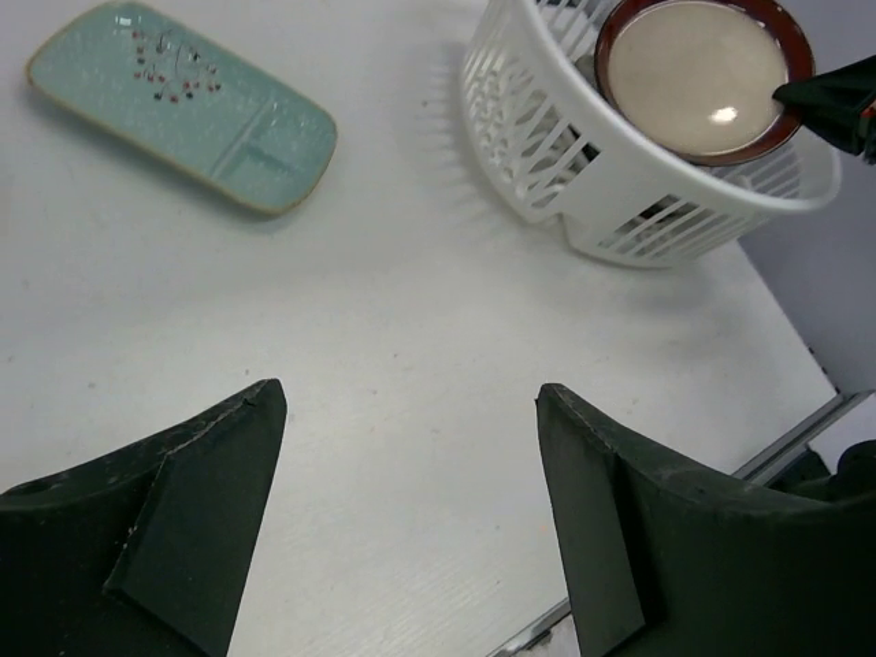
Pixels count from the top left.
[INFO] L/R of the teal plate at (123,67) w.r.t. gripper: Left
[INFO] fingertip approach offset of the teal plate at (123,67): 35.0 cm
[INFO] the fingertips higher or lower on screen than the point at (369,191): Lower
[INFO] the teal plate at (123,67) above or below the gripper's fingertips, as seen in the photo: Above
